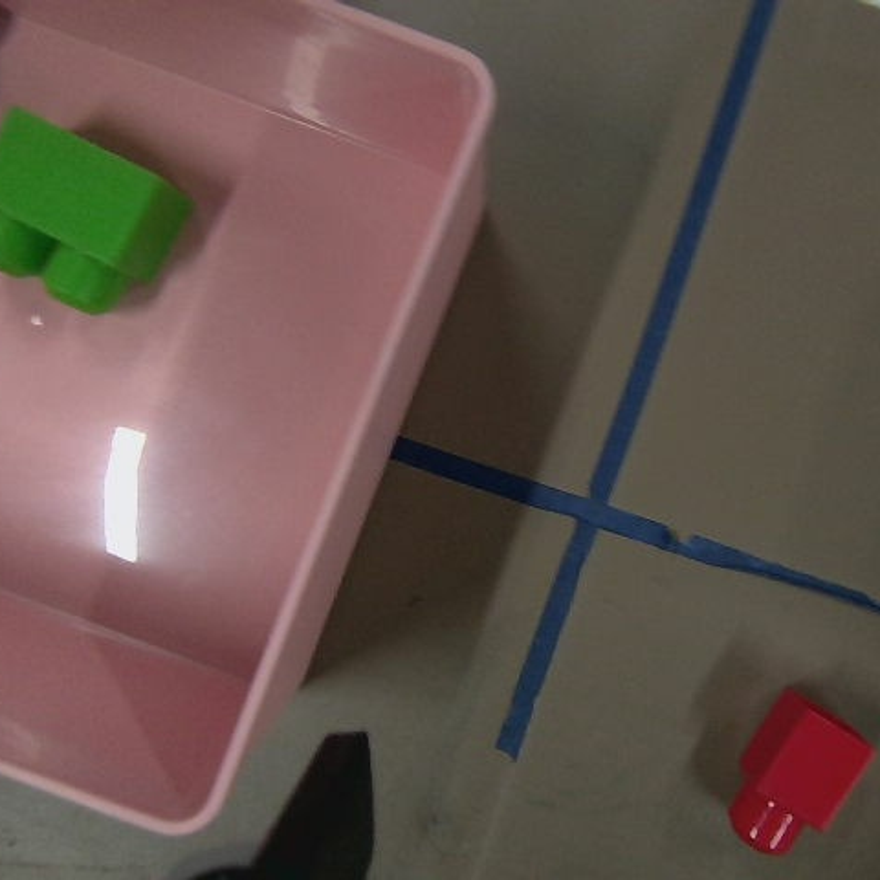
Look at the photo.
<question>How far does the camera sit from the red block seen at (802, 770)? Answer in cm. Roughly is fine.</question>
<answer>around 32 cm</answer>
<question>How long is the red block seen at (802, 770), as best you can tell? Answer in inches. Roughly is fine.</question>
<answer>around 2 in</answer>
